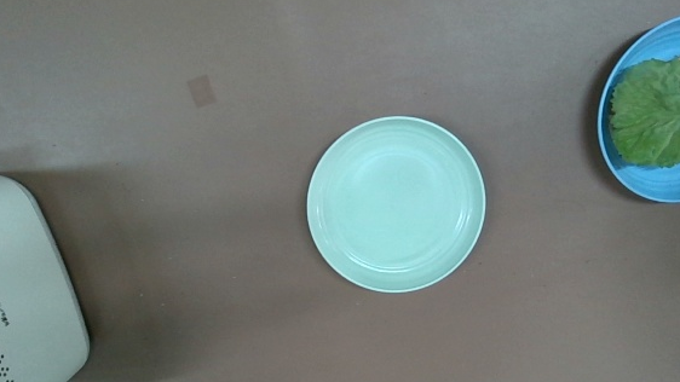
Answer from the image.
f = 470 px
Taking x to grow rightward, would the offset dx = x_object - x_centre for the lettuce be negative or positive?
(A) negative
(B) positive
(B)
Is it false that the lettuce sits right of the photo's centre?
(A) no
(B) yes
(A)
